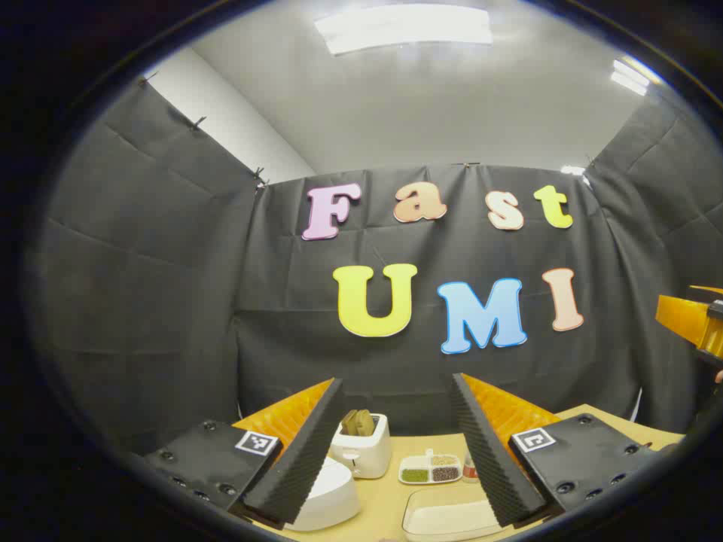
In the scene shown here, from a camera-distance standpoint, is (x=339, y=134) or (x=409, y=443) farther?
(x=339, y=134)

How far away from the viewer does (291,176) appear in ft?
8.091

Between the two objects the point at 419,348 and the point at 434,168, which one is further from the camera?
the point at 434,168

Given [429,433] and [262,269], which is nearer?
[429,433]

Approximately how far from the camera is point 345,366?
2.926ft

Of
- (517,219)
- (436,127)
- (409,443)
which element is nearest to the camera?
(409,443)

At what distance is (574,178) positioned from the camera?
84.6 cm

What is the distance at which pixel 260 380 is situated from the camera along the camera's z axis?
906 millimetres

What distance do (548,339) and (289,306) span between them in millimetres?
1076

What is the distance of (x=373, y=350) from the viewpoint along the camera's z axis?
0.899 meters

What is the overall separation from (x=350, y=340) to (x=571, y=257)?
103.5 cm

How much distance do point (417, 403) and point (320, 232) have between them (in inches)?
37.98

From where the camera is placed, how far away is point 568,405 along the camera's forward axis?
481 mm

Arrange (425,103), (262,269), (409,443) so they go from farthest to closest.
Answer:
(425,103) > (262,269) > (409,443)

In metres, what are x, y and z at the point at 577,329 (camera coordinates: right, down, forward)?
(0.809, 0.255, 0.613)

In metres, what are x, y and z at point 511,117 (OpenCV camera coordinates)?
(1.359, -1.745, 1.522)

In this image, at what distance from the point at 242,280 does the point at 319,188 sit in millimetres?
687

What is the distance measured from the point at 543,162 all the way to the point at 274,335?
3183 millimetres

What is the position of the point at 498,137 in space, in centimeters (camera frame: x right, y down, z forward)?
(135.9, -163.8, 185.7)

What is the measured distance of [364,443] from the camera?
1.468 feet

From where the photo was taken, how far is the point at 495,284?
33.32 inches

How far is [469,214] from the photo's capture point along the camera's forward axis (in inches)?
39.22

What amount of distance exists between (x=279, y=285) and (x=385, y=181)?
2.648 ft
